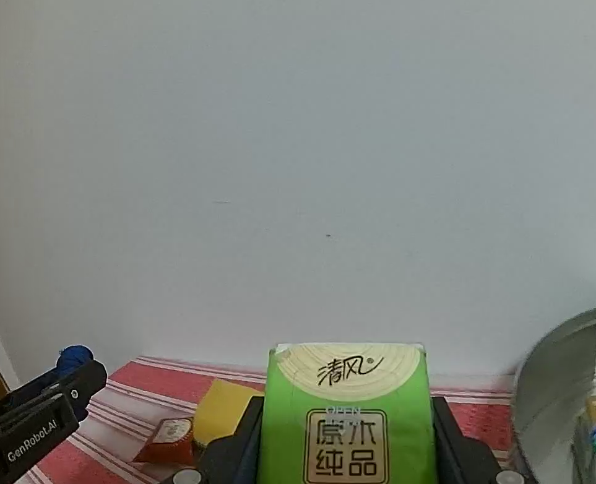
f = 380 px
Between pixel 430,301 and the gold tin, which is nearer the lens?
Not in frame.

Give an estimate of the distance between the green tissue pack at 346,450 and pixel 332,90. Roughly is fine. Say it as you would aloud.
Twenty-nine centimetres.

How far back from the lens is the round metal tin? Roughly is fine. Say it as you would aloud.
Twenty-three centimetres.

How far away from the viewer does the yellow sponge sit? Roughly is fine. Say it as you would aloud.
Twenty-eight centimetres.

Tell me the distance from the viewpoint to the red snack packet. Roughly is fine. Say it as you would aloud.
Twenty-nine centimetres.

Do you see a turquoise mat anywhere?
No.

